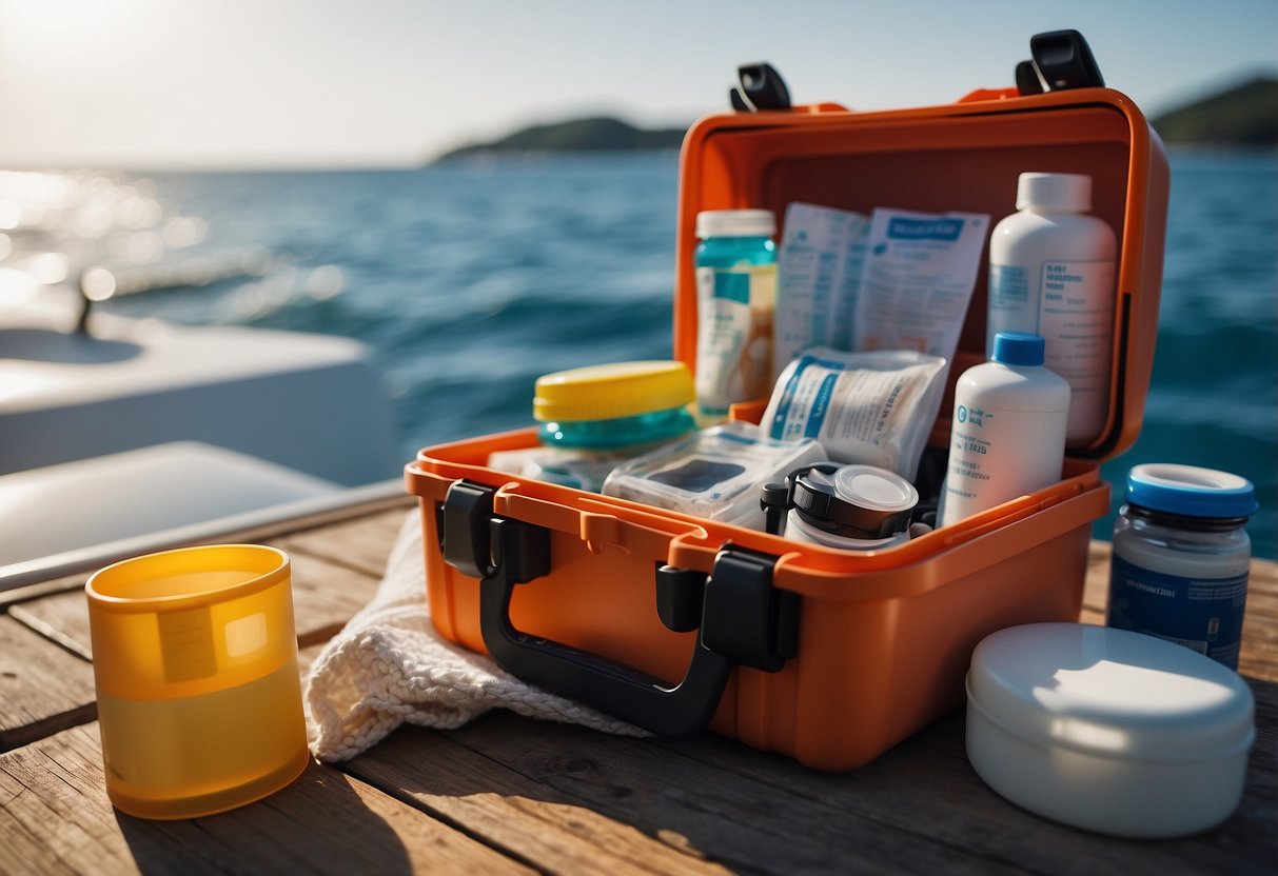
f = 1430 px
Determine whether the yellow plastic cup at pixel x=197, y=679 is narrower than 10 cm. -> Yes.
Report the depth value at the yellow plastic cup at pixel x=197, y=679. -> 0.515 m.
